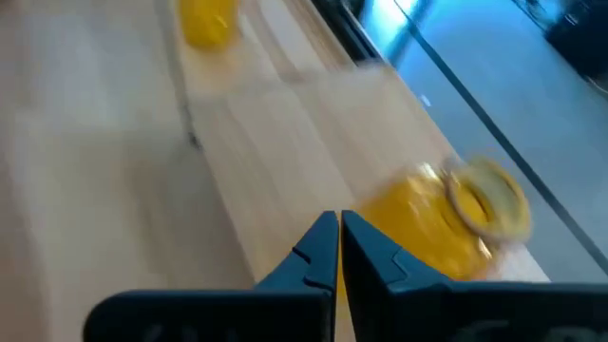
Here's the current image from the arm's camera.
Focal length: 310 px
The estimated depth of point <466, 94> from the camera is 173.9cm.
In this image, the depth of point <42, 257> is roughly 20.2cm.
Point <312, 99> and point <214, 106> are 7.9cm apart.
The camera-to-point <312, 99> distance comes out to 25.8cm.
